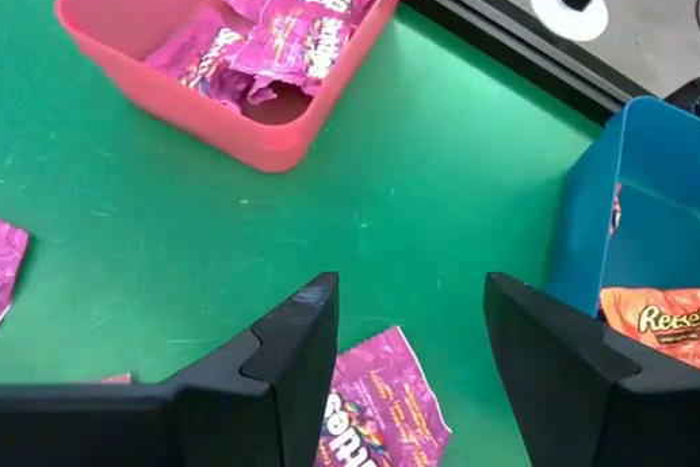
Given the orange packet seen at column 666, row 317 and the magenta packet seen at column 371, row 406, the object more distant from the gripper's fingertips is the orange packet.
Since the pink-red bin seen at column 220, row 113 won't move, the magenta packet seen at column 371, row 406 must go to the left in the image to meet it.
